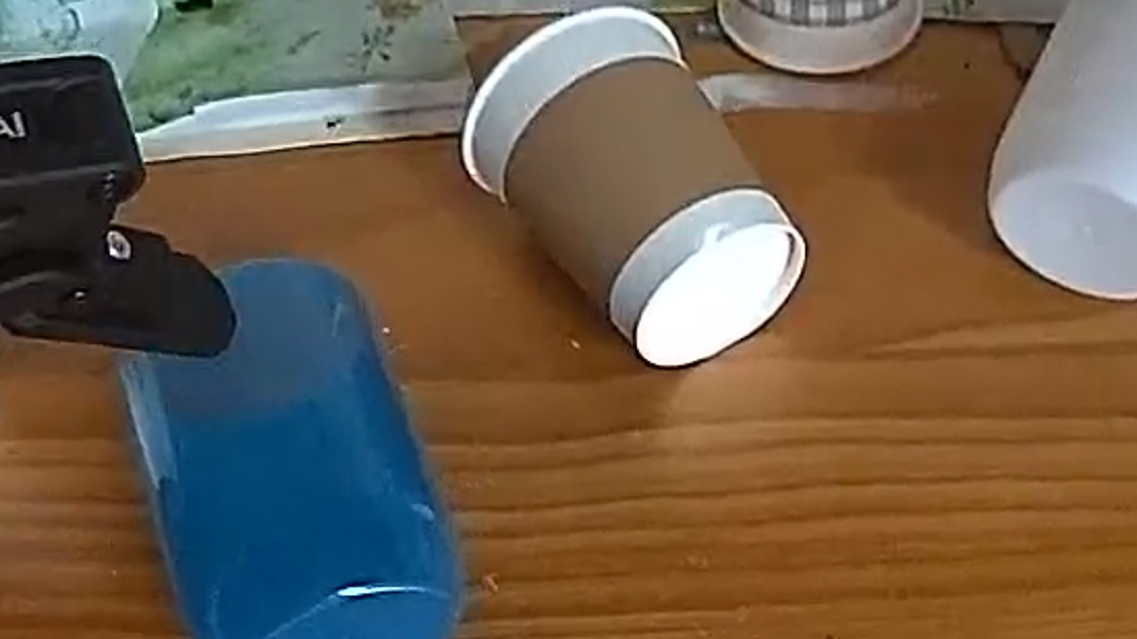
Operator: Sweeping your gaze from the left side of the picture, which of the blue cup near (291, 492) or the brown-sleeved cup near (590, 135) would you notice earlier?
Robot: the blue cup
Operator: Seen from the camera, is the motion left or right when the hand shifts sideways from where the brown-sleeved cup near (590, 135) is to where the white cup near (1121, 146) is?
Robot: right
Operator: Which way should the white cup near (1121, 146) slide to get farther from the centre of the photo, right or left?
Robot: right
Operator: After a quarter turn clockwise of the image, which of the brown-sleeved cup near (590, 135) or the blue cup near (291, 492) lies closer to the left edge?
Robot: the blue cup
